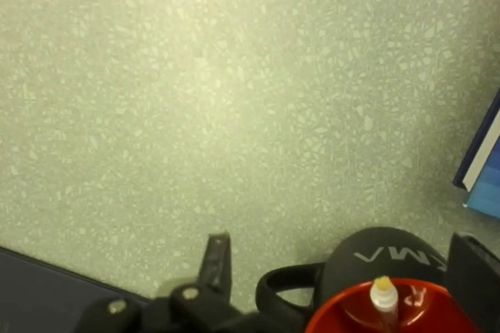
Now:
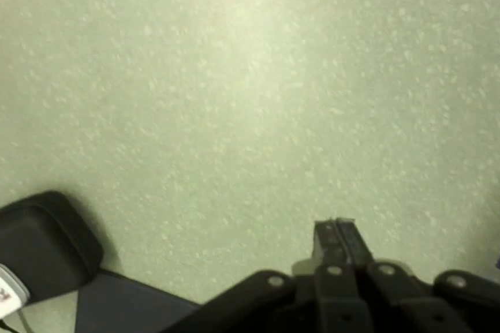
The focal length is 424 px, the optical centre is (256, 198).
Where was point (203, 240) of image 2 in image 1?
[65, 171]
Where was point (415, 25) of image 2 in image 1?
out of view
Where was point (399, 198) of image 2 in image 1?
[321, 90]
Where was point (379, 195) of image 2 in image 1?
[295, 88]
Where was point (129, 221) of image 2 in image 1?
out of view
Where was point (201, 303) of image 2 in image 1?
[67, 267]
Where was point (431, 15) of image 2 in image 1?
out of view
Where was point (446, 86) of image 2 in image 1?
out of view
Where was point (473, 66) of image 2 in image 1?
out of view
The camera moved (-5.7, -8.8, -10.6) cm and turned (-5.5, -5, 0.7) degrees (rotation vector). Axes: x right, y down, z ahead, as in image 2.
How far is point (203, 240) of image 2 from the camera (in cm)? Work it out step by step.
Same point in image 1: (65, 171)
Lens distortion: small
Corrected for the turn = (65, 171) rotated by (5.5, 5, -0.7) degrees = (106, 133)
Shift in y = 133 − 240 = -107 px
Pixels from centre = 133 − 198 = -65 px
Depth = (focal length × move down − pixels from centre × move ahead) / shift = (424 × (-8.8) − (-65) × (-10.6)) / (-107) = (-3731.2 − 689) / (-107) = -4420.2 / (-107) = 41.3 cm
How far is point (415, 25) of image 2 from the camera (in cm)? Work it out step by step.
Same point in image 1: out of view, so can't triangulate
Depth ≈ 29.4 cm
